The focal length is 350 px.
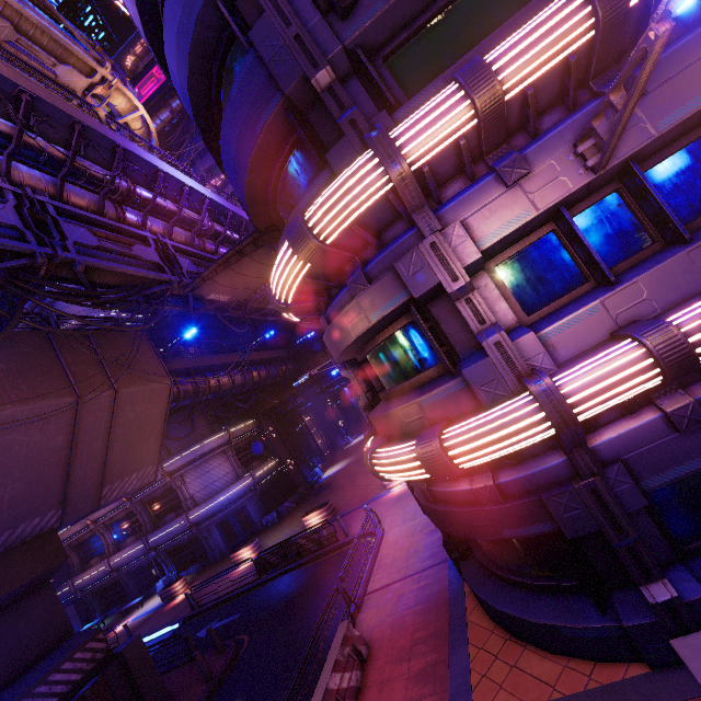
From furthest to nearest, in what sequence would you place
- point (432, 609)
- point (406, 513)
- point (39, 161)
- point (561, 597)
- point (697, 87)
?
point (406, 513) → point (39, 161) → point (432, 609) → point (561, 597) → point (697, 87)

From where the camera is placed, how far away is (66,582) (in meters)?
33.5

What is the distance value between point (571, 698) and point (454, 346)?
19.9 ft

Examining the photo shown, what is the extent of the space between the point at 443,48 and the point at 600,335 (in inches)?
242

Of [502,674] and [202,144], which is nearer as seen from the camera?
[502,674]

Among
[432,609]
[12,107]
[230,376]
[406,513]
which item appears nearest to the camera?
[432,609]

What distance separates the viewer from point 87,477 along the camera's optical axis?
13.2m

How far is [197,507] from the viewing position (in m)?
28.5

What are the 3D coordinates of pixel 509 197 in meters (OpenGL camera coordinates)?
(2.70, 2.59, -5.94)

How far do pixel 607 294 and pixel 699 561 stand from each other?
15.4 feet

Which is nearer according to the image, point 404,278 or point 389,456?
point 404,278

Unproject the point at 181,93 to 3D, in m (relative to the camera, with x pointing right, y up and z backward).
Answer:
(-4.59, 6.97, -9.52)

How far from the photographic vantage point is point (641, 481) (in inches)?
220

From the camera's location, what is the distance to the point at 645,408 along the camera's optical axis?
5.65 metres

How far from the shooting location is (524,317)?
6.44 metres

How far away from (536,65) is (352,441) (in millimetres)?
49019

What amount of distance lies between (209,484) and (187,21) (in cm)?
2985

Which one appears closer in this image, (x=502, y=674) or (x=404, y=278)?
(x=404, y=278)

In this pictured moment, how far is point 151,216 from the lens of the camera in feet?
56.5

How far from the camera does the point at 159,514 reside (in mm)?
30688

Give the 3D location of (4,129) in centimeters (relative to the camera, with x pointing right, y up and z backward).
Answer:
(-1004, 641, -1018)

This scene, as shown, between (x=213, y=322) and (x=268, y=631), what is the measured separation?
91.9ft

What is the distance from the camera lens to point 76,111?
38.7 feet
